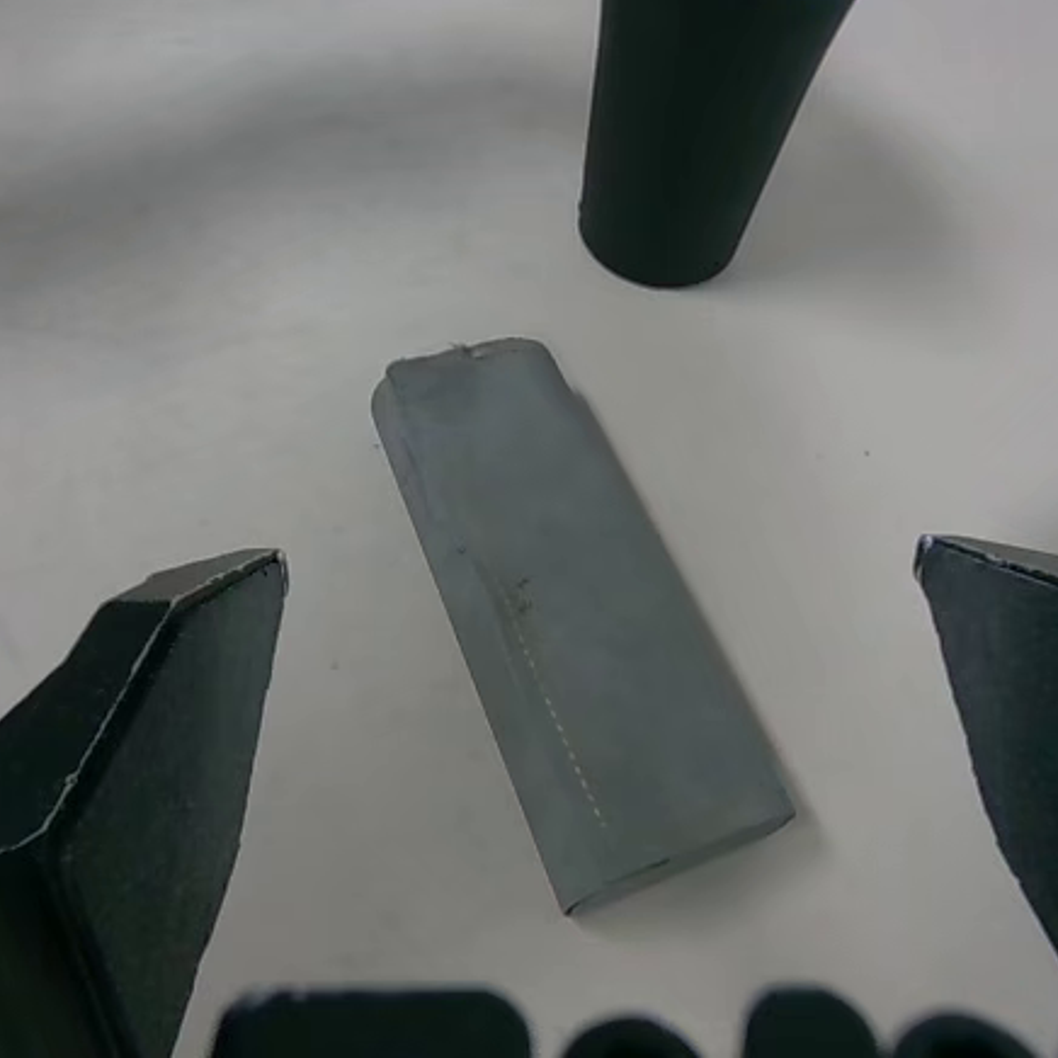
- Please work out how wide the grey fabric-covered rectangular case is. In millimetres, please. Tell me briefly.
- 58 mm, roughly.
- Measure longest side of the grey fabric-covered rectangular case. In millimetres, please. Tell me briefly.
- Somewhere around 150 mm.
